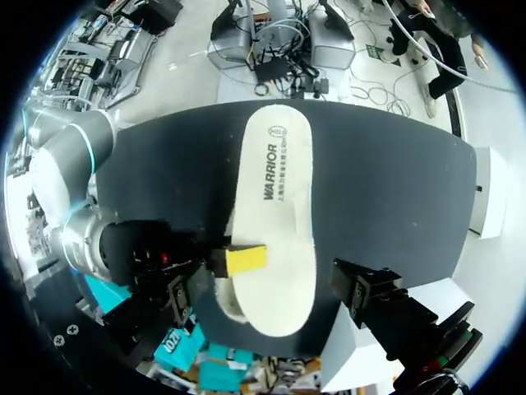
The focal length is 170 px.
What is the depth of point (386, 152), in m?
0.25
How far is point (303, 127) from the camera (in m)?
0.15
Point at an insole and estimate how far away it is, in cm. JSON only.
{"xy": [274, 294], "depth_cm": 16.0}
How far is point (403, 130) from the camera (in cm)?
23.1
